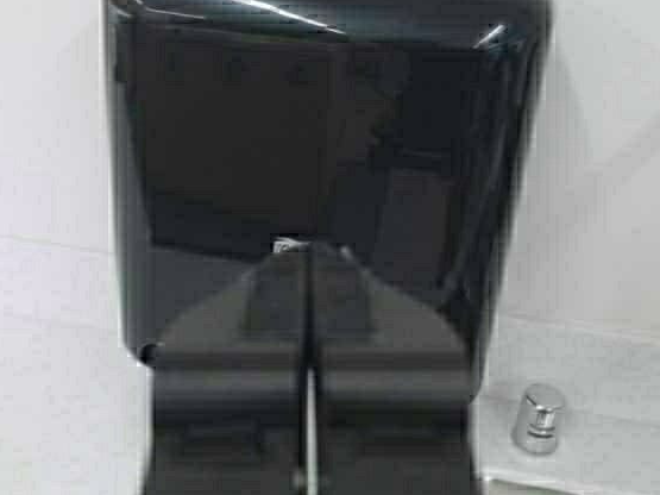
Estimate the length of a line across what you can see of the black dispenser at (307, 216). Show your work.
Real span ≈ 28.3 cm
Opposite edges: (114, 216), (511, 216)
Span in pixels = 511 − 114 = 397 px
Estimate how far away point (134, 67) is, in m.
0.514
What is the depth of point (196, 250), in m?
0.563
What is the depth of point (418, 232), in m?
0.531
